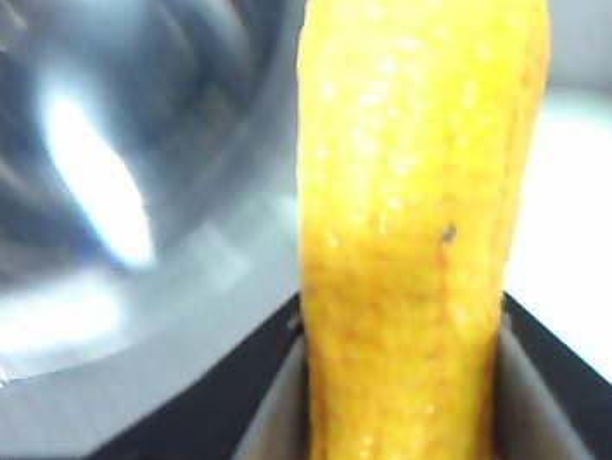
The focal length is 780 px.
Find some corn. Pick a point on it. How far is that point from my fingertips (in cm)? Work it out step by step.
Where the fingertips would meet: pixel (400, 312), depth ≈ 13.4 cm
Corn: pixel (424, 42), depth ≈ 10.0 cm
Forward = object depth - fingertip depth = 10.0 - 13.4 = -3.4 cm
Right of the fingertips ≈ 0.3 cm
Down from the fingertips ≈ -4.1 cm
Total distance = √(forward² + right² + down²) = √((-3.4)² + 0.3² + (-4.1)²) = 5.3 cm
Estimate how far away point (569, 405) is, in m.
0.093
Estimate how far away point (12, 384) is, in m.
0.371
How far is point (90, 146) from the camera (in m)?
0.339
